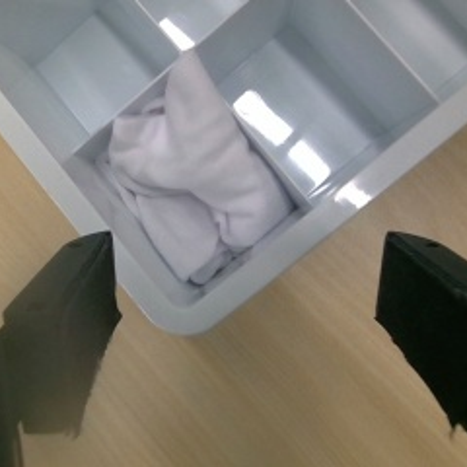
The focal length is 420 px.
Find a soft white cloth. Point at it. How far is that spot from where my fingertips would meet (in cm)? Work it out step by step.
Where the fingertips would meet: at (242, 257), depth ≈ 11.2 cm
Soft white cloth: at (203, 193), depth ≈ 16.6 cm
Ahead = object depth - fingertip depth = 16.6 - 11.2 = 5.4 cm
Right of the fingertips ≈ -1.1 cm
Down from the fingertips ≈ -2.2 cm
Total distance = √(ahead² + right² + down²) = √(5.4² + (-1.1)² + (-2.2)²) = 5.9 cm
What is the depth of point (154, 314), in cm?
13.7
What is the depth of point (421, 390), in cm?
20.8
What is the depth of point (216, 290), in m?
0.13
